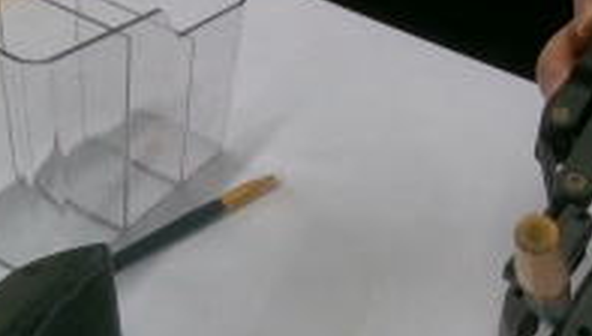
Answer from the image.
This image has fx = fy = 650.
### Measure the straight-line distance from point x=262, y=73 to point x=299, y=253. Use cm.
16.2

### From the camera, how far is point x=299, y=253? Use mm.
304

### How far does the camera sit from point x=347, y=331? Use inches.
10.7

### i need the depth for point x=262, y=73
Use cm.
42.9

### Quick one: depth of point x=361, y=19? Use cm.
52.5

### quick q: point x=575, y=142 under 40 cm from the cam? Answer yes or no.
yes

